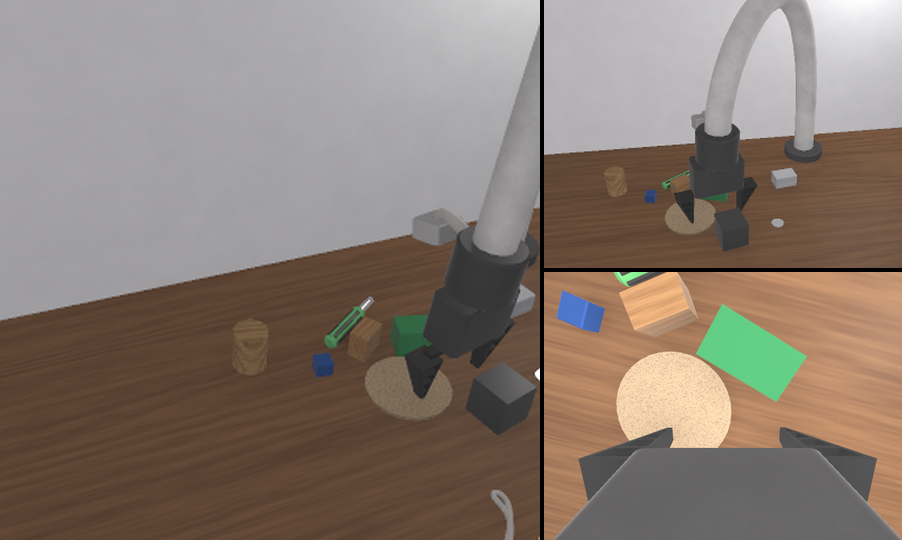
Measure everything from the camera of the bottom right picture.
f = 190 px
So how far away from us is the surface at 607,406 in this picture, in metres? 0.172 metres
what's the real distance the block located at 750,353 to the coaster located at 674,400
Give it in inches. 3.0 inches
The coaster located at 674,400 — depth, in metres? 0.163 metres
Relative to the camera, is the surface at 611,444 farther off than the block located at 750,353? Yep
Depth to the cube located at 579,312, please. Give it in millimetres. 136 millimetres
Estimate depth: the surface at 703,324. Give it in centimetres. 15.2 centimetres
